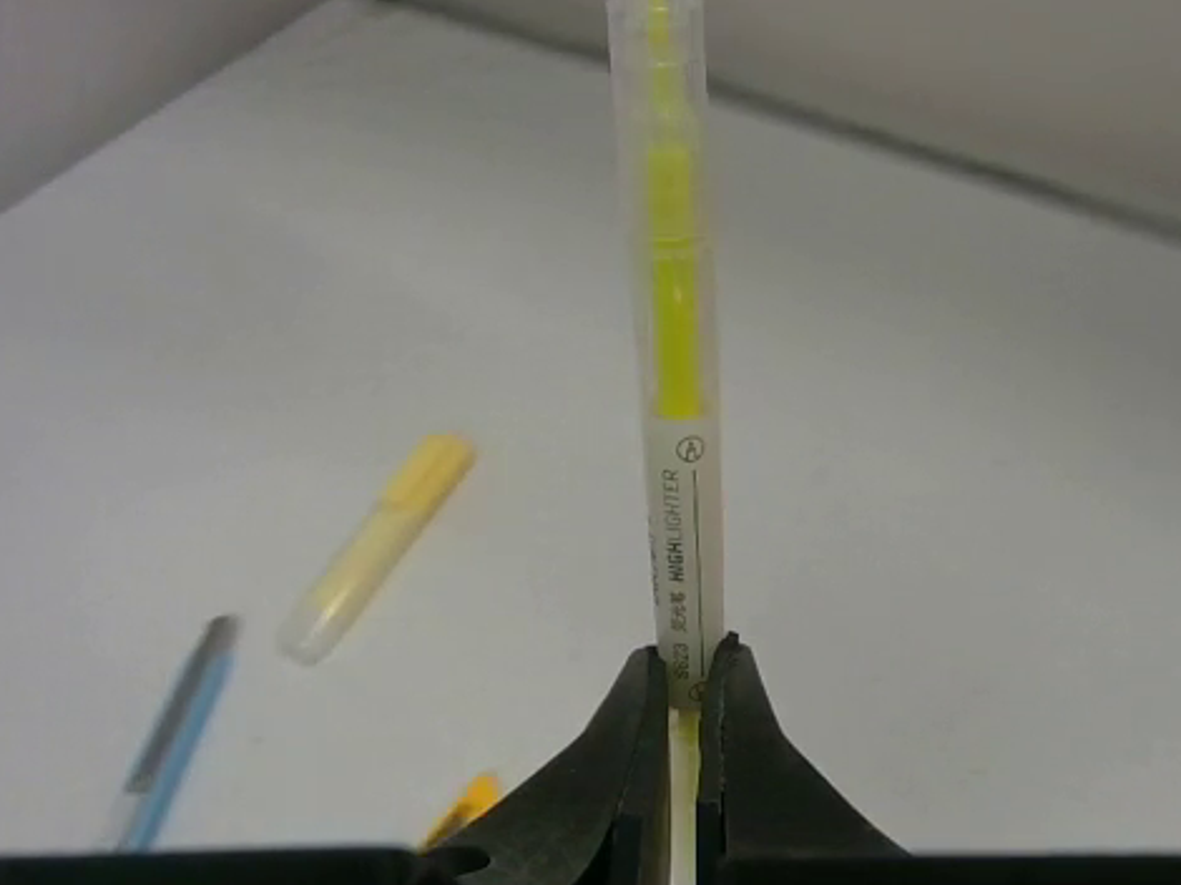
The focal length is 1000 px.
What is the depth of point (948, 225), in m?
0.509
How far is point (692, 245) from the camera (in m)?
0.113
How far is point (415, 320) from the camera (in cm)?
53.1
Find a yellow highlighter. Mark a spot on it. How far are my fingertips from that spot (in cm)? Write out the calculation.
Where the fingertips would meet: at (698, 671), depth ≈ 14.9 cm
Yellow highlighter: at (413, 496), depth ≈ 44.1 cm
Forward = object depth - fingertip depth = 44.1 - 14.9 = 29.2 cm
Right of the fingertips ≈ -13.7 cm
Down from the fingertips ≈ -4.0 cm
Total distance = √(forward² + right² + down²) = √(29.2² + (-13.7)² + (-4.0)²) = 32.5 cm
